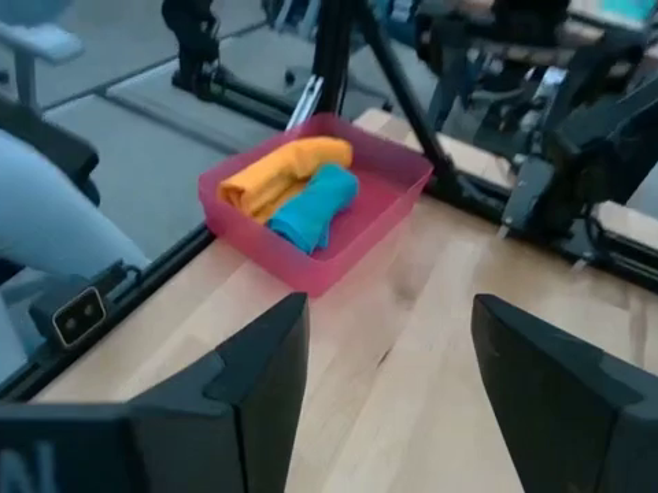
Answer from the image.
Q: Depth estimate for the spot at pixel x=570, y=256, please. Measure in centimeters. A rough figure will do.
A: Estimated at 59 centimeters.
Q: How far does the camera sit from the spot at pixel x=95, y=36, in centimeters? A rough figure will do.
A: That's 230 centimeters.
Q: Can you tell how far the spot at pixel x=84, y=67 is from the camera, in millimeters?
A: Estimated at 2048 millimeters.
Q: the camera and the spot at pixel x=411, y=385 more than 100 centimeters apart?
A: Nope
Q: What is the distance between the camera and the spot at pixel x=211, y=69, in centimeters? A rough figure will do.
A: Its depth is about 72 centimeters.
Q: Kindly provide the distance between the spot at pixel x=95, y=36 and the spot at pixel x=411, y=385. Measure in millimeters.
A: My estimate is 2579 millimeters.
